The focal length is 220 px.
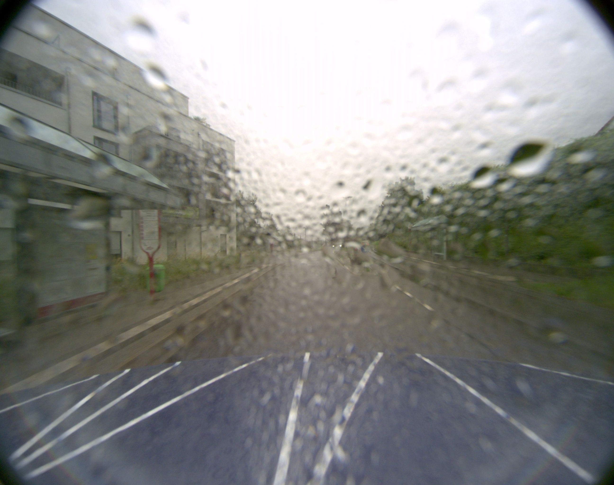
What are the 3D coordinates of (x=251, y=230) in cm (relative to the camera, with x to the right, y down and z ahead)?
(-955, -244, 3614)

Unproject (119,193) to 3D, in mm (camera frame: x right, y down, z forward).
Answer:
(-2767, -745, 3155)

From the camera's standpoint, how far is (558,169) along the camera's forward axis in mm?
9770

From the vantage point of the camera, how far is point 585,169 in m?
8.69

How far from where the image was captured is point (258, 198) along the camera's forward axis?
38934 millimetres

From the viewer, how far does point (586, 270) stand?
7121 mm

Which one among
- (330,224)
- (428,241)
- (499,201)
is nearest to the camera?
(499,201)

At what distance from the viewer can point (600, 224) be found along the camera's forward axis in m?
8.00

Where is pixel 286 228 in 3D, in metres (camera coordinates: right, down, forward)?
(-5.81, -4.20, 56.37)

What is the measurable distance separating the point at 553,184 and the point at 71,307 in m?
17.2

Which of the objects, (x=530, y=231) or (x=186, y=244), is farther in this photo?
(x=186, y=244)

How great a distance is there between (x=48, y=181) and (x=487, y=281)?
36.4 feet

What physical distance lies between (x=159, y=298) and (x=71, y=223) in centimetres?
357

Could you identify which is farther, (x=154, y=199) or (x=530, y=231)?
(x=530, y=231)

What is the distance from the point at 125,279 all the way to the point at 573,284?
14381mm

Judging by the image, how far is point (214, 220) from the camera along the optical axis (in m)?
24.4

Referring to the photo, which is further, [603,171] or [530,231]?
[530,231]

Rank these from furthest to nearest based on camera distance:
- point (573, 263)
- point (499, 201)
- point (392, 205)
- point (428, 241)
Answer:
point (392, 205) > point (428, 241) > point (499, 201) > point (573, 263)

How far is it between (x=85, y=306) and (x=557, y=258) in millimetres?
14387

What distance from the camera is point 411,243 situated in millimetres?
25741

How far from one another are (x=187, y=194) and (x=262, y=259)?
9.10m

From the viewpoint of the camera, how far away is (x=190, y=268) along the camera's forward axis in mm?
11191

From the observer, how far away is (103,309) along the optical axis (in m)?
4.44
